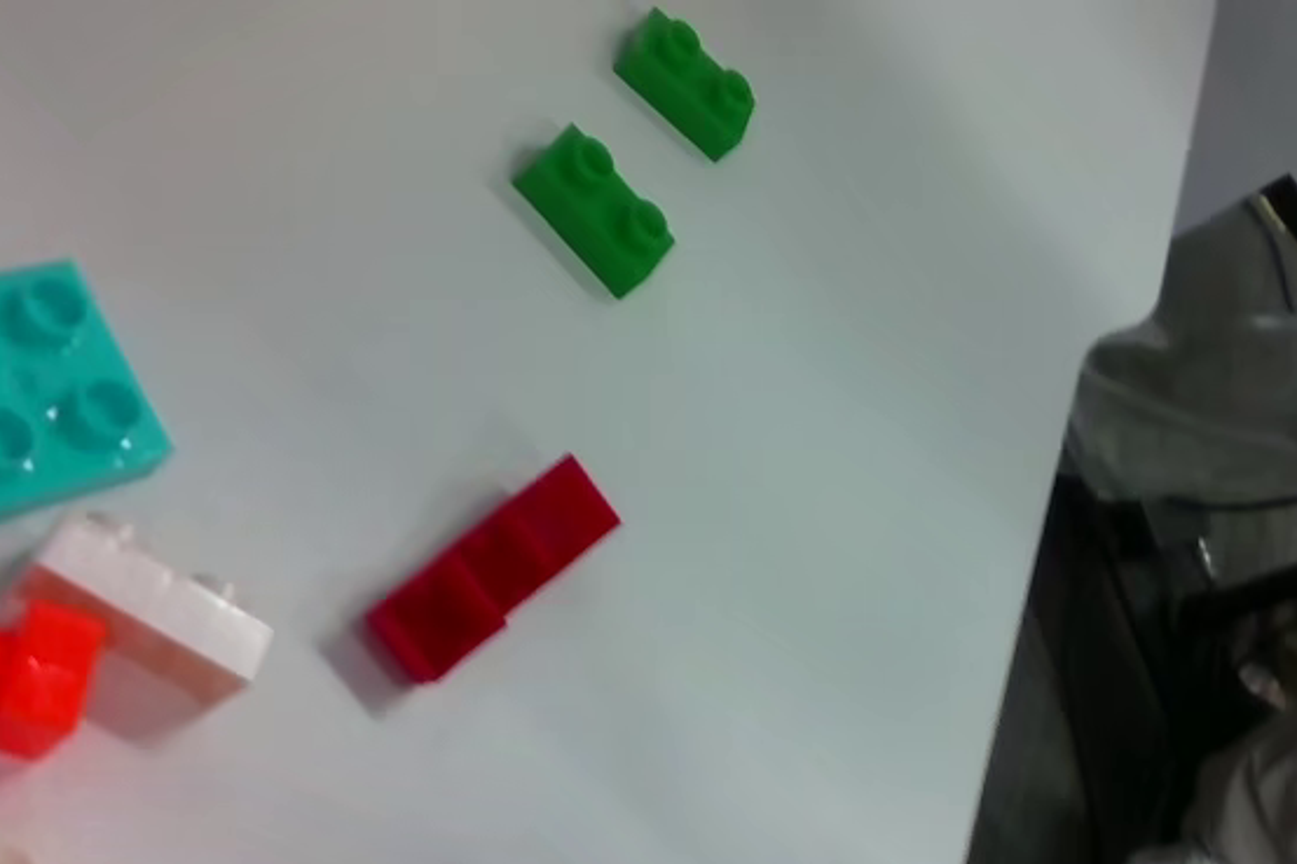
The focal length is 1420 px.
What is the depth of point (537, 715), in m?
0.242
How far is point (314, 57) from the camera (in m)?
0.262
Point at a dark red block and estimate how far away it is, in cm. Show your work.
Location: (492, 570)
Opposite edges: (382, 661), (596, 487)
Size in the image = √((596 − 382)² + (661 − 487)²) = 276 px
Real size ≈ 4.8 cm
Distance = focal length × real size / size in the image = 1420 × 4.8 / 276 = 24.7 cm
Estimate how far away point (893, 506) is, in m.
0.326
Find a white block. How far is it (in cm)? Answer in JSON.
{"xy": [151, 624], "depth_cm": 19.0}
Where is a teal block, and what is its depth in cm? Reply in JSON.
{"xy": [43, 394], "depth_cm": 19.7}
